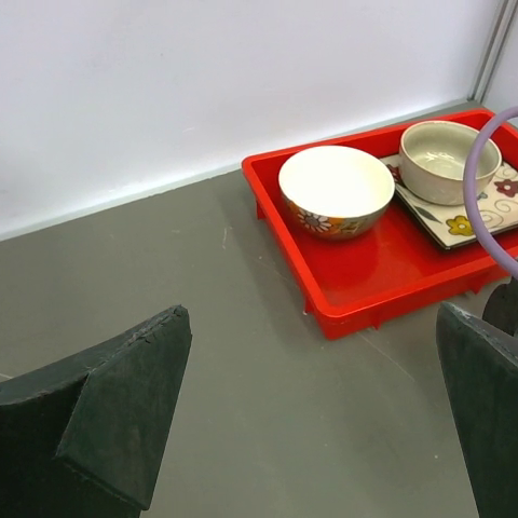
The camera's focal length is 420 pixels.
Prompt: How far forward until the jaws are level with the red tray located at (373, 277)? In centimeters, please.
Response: Estimated 25.8 centimeters.

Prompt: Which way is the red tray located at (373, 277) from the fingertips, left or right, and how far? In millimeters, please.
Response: For the red tray located at (373, 277): 82 millimeters to the right.

